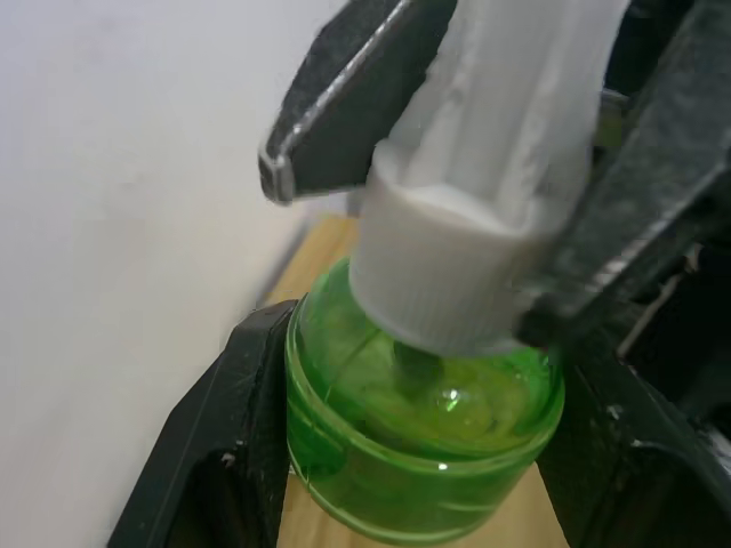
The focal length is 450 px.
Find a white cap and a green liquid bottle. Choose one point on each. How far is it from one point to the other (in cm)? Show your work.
White cap: at (481, 168), depth ≈ 5.2 cm
Green liquid bottle: at (409, 440), depth ≈ 6.1 cm
Offset across the image ≈ 3.5 cm
Depth offset = 6.1 − 5.2 = 0.9 cm
Straight-line distance = √(offset across the image² + depth offset²) = √(3.5² + 0.9²) = 3.6 cm
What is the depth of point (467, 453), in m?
0.061
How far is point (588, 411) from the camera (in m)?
0.063
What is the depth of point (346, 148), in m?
0.060
